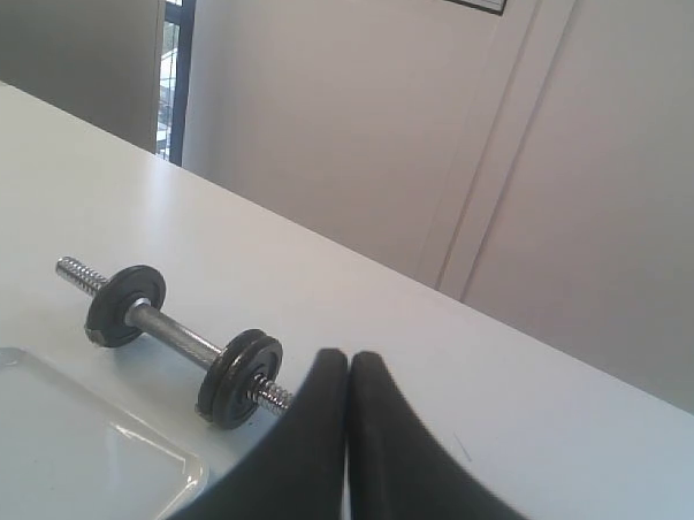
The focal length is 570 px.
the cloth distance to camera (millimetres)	cloth not visible
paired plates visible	yes
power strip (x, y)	power strip not visible
